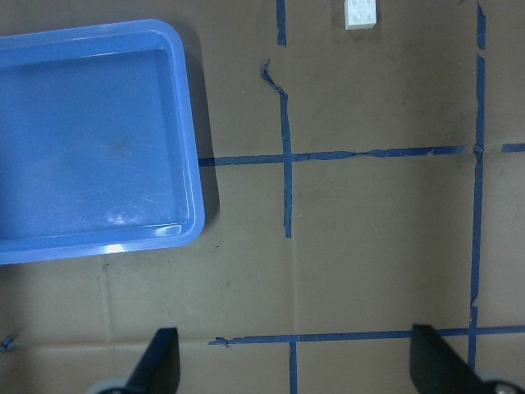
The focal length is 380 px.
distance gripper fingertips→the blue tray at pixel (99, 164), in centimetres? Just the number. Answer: 40
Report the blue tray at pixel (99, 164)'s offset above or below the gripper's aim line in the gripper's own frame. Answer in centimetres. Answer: up by 6
